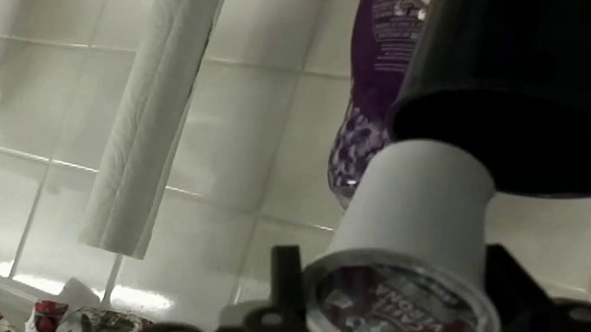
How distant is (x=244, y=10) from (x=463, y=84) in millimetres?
352

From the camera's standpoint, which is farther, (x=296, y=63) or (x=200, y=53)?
(x=296, y=63)

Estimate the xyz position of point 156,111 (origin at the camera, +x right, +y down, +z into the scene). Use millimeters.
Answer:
(-89, -35, 410)

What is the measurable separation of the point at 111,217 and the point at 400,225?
0.289 metres

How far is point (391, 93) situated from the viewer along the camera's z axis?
36.7 cm

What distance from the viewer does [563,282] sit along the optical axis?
363mm

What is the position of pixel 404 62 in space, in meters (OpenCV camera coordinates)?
(0.062, -0.059, 0.372)

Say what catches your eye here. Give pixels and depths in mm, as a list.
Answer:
- coffee pod (409, 252): 137 mm
- black cup (542, 32): 178 mm

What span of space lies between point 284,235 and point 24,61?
0.326 meters

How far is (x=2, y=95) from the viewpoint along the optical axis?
601 millimetres

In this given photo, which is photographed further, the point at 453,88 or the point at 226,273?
the point at 226,273

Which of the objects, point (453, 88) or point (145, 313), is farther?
point (145, 313)

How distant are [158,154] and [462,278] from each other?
30.0 centimetres

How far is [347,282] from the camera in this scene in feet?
0.491

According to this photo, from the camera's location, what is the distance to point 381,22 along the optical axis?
39.5 cm

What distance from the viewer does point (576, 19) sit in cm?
17.9

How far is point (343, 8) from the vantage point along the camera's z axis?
0.468 meters

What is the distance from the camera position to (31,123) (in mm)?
576
